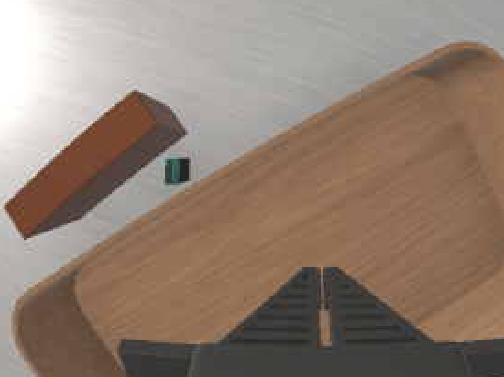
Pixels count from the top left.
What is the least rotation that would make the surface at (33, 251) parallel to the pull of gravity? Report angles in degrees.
90
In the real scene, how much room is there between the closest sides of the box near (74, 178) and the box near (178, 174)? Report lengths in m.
0.011
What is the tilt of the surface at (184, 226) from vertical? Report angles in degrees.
90
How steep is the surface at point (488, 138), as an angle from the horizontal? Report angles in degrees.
90
